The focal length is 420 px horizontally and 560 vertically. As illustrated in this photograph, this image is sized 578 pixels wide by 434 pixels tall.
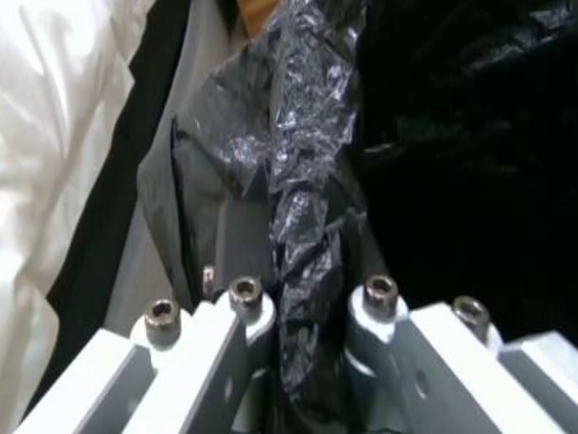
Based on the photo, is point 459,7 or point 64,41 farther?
point 64,41

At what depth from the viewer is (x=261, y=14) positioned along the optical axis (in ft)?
4.134

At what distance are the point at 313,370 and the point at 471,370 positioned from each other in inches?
1.24

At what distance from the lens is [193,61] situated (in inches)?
36.17

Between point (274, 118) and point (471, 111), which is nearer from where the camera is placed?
point (274, 118)

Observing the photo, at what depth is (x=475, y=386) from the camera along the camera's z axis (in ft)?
0.233

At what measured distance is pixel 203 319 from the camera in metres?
0.085

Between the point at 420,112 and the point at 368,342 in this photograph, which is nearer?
the point at 368,342

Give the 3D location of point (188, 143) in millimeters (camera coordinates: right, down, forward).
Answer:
(-37, -20, 149)

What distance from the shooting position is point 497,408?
0.223ft

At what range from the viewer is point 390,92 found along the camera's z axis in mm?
174

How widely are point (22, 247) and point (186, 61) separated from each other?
643 mm

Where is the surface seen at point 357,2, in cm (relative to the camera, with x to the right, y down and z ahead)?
(2.1, -5.1, 13.2)

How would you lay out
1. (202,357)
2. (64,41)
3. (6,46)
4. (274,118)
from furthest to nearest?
(64,41) → (6,46) → (274,118) → (202,357)

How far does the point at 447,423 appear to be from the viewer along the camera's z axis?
7.7cm

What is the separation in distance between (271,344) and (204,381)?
2.5cm

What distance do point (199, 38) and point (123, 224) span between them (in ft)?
1.664

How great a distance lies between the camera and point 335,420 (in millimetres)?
93

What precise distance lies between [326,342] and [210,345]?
28 mm

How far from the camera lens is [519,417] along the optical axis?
0.219 ft

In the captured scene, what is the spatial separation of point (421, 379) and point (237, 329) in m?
0.036

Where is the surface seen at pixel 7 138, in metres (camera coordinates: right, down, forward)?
(-0.264, -0.055, 0.360)

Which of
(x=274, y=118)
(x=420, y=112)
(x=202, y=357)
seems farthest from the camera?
(x=420, y=112)
